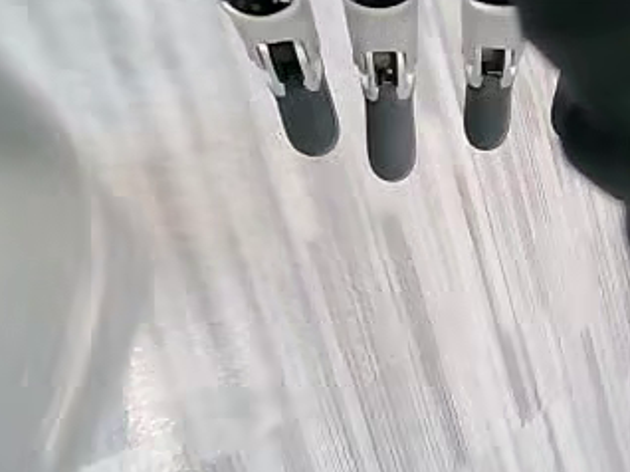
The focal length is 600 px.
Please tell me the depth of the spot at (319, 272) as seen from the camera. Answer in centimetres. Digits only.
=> 64.4
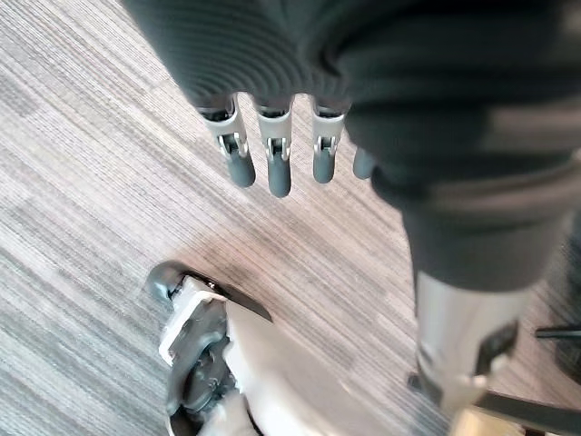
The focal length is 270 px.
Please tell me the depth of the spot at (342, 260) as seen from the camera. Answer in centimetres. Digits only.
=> 48.5
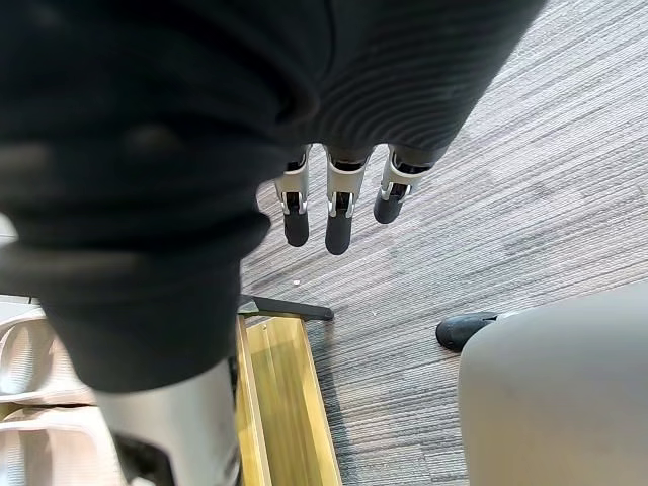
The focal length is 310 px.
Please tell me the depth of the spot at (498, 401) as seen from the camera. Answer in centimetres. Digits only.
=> 16.1
